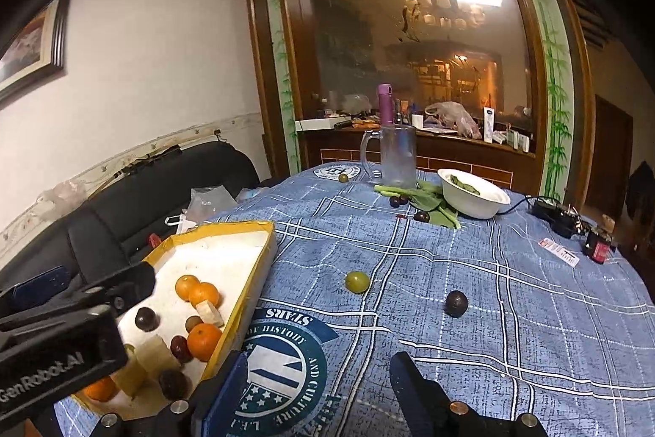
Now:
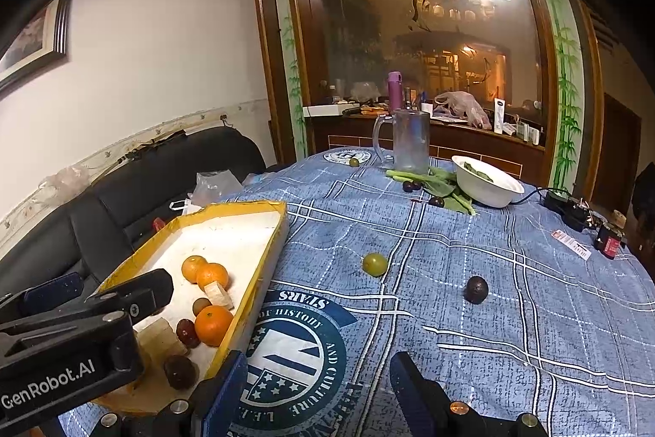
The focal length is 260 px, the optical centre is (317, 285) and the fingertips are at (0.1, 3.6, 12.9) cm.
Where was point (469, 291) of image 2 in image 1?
[449, 305]
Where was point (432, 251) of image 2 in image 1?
[414, 266]
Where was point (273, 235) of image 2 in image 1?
[261, 253]
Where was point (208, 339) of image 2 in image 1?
[200, 354]
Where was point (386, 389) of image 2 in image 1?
[363, 400]
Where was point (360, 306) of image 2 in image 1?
[342, 322]
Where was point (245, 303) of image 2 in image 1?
[233, 320]
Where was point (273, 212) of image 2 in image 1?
[261, 231]
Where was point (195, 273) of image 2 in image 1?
[187, 291]
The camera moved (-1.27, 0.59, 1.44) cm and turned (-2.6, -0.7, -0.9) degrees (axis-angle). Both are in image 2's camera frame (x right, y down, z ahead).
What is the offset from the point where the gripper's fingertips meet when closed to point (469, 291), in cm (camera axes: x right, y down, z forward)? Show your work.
Match in image 1: (449, 305)
Lens distortion: too large to triangulate
Estimated depth ~ 21.7 cm
Right of the camera ~ 14.5 cm
Down from the camera ~ 0.5 cm
Offset = (right, down, depth) - fingertips = (14.5, 0.5, 21.7) - (0.1, 3.6, 12.9) = (14.4, -3.1, 8.8) cm
Between the fingers? no
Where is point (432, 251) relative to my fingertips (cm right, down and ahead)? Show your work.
Match in image 1: (414, 266)
Lens distortion: too large to triangulate
Estimated depth ~ 28.5 cm
Right of the camera ~ 13.6 cm
Down from the camera ~ -4.1 cm
Offset = (right, down, depth) - fingertips = (13.6, -4.1, 28.5) - (0.1, 3.6, 12.9) = (13.5, -7.7, 15.6) cm
Between the fingers? no
